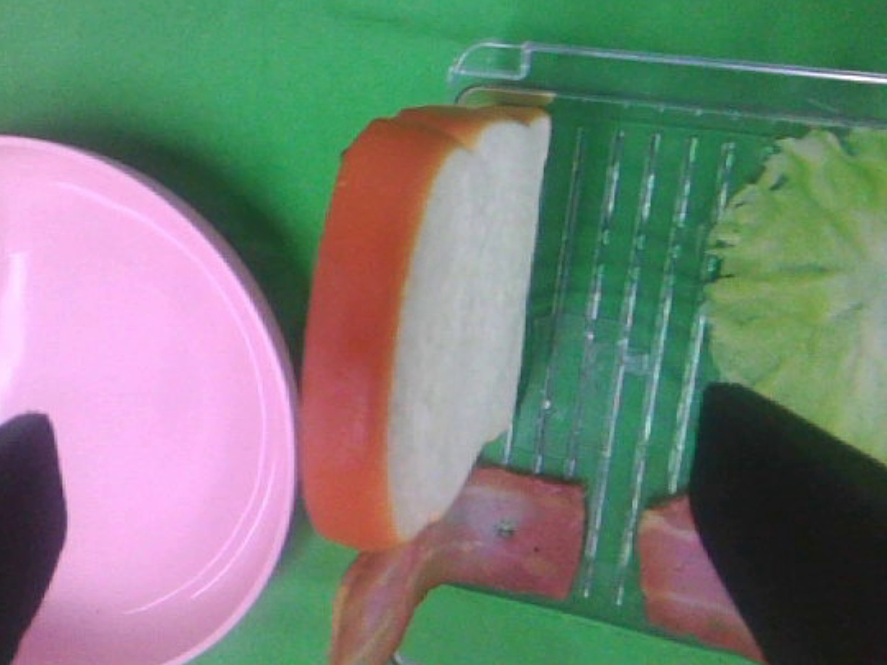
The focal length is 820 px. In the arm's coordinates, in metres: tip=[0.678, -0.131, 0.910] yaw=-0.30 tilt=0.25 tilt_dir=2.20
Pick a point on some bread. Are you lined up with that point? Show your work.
Bread: pixel (436, 314)
Where the gripper would land: (393, 379)
Offset right in the picture ≈ 0.006 m
Offset up in the picture ≈ 0.007 m
Picture right, in the arm's axes = (cos(yaw), sin(yaw)) = (cos(-0.30), sin(-0.30)) = (0.955, -0.296)
Picture up, in the arm's axes = (-sin(yaw), cos(yaw)) = (0.296, 0.955)
Move = offset right * picture right + offset up * picture up = 0.006 * (0.955, -0.296) + 0.007 * (0.296, 0.955) = (0.008, 0.005) m
Target = tip + move = (0.678, -0.131) + (0.008, 0.005) = (0.686, -0.126) m
Length of the move = sqrt(0.008^2 + 0.005^2) = 0.009 m
Lined up (within 0.02 m)? 0.009 < 0.02, so yes
